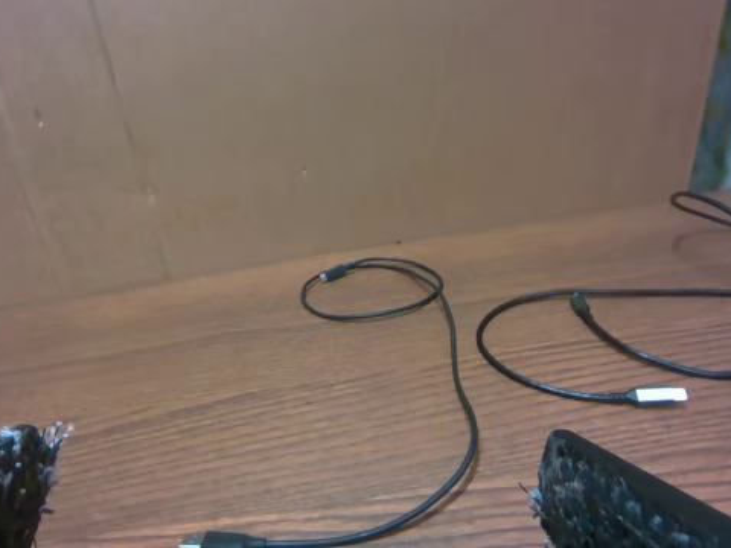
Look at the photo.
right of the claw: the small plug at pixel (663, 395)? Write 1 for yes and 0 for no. 1
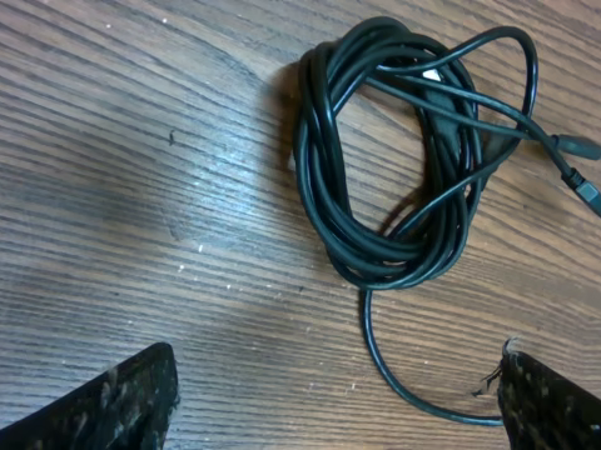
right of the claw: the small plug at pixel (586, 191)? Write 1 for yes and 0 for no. 1
